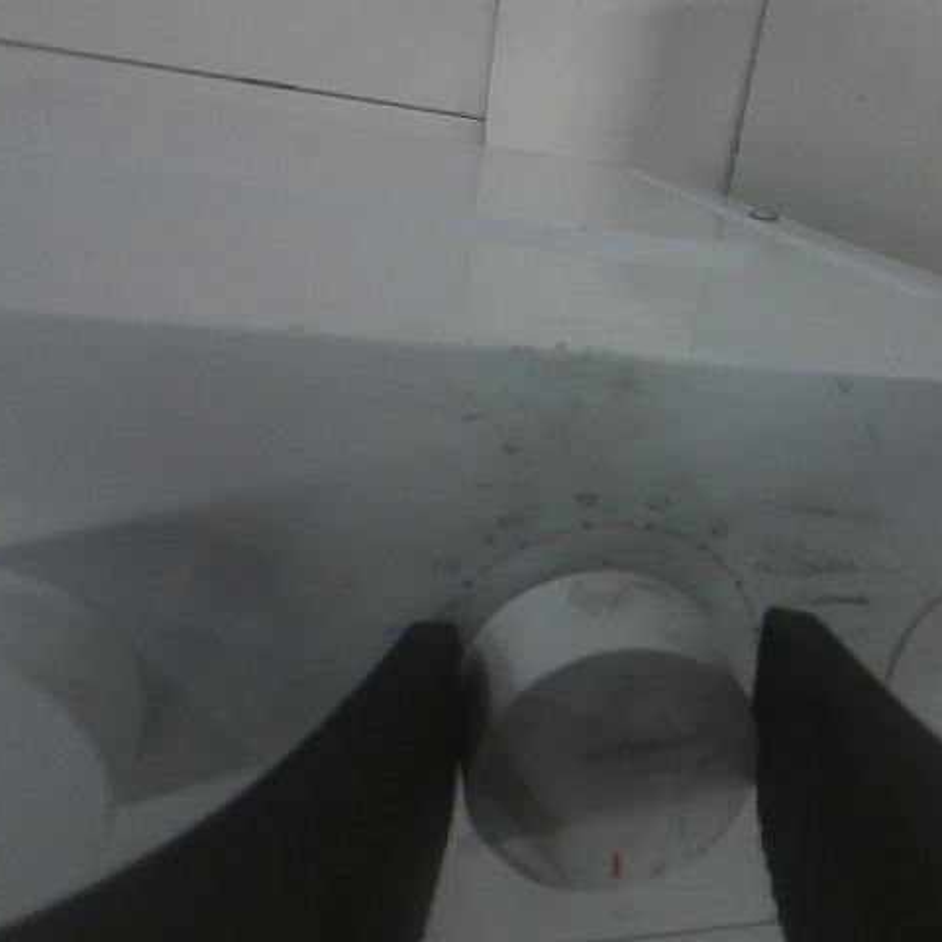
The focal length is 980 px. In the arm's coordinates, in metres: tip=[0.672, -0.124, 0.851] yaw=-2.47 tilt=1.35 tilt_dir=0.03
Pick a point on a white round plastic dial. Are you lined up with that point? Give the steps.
White round plastic dial: pixel (603, 725)
Going straight down, the gripper lands at: (603, 687)
Error right in the image ≈ 0.006 m
Error up in the image ≈ -0.004 m
Image right, in the arm's axes = (cos(yaw), sin(yaw)) = (cos(-2.47), sin(-2.47)) = (-0.783, -0.622)
Image up, in the arm's axes = (-sin(yaw), cos(yaw)) = (0.622, -0.783)
Move = error right × image right + error up × image up = 0.006 × (-0.783, -0.622) + (-0.004) × (0.622, -0.783) = (-0.007, -0.001) m
Goal = tip + move = (0.672, -0.124) + (-0.007, -0.001) = (0.665, -0.125) m
Distance to move = √((-0.007)² + (-0.001)²) = 0.007 m
Lined up (within 0.02 m)? 0.007 < 0.02, so yes
